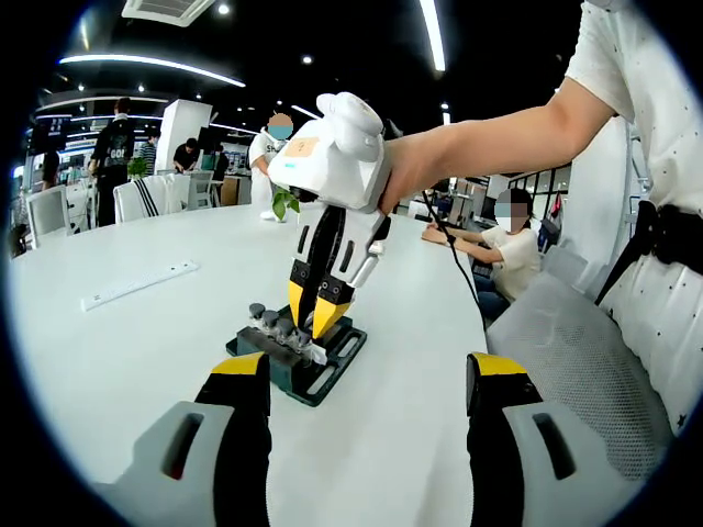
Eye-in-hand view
The depth at the vise at [294, 358] is 20.5 cm.
Weighing the spot at pixel [423, 303] against the spot at pixel [312, 244] for camera distance, the nearer is the spot at pixel [312, 244].
The estimated distance from the spot at pixel [356, 379] to the vise at [294, 358] is 8.6 cm.
From the lens, the spot at pixel [216, 186] is about 262.4 cm away.
The distance from the camera to the spot at pixel [323, 357] comes out to 22.7 cm.
Looking through the camera, the spot at pixel [242, 248] is about 56.6 cm away.
Of the spot at pixel [356, 379] and the spot at pixel [461, 152], the camera is farther from the spot at pixel [356, 379].
